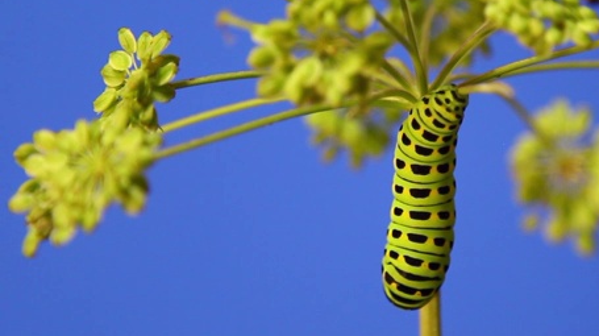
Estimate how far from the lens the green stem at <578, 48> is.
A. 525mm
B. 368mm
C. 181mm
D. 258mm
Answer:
D.
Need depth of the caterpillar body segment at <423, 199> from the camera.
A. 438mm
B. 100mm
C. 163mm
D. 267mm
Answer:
D.
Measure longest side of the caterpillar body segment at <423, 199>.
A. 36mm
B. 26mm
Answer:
A.
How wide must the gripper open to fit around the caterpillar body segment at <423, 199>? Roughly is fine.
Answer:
10mm.
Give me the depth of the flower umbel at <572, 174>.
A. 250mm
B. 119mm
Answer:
A.
